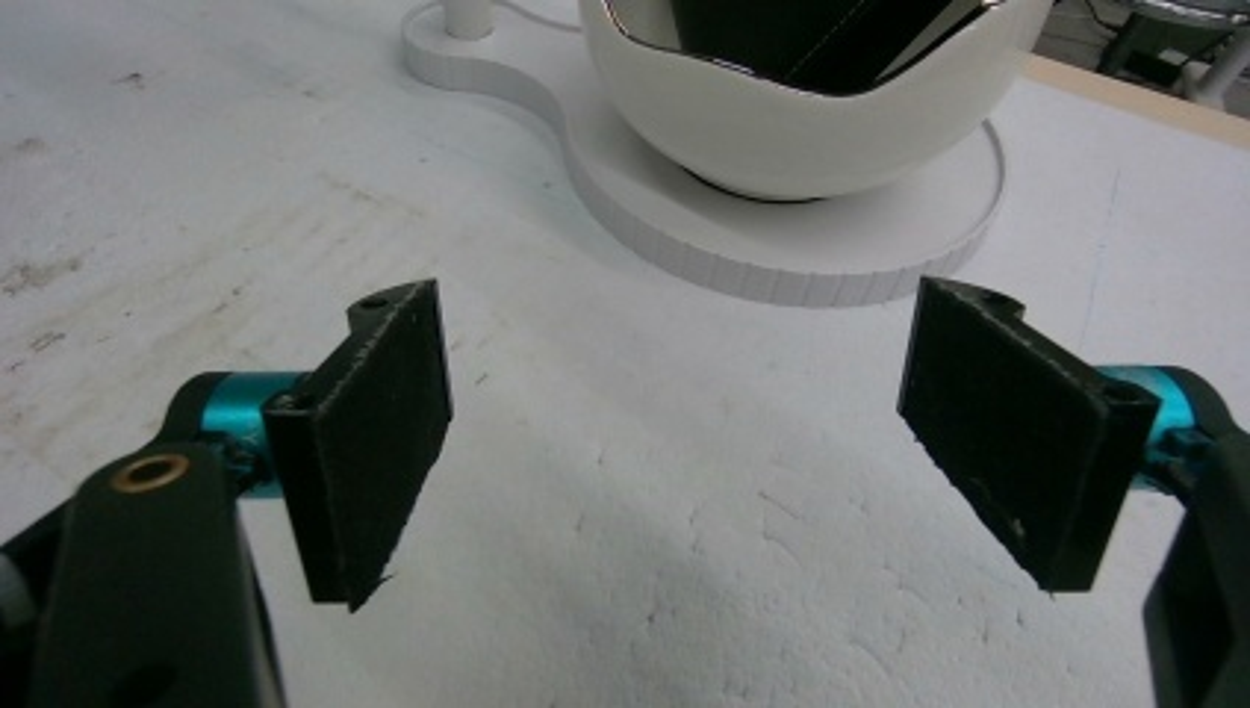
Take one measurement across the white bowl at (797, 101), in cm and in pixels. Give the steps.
Physical size ~ 10.4 cm
Edge pixels: (614, 100), (997, 100)
Apparent size = 997 - 614 = 383 px
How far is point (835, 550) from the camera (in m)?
0.158
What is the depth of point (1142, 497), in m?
0.171
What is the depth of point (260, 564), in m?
0.148
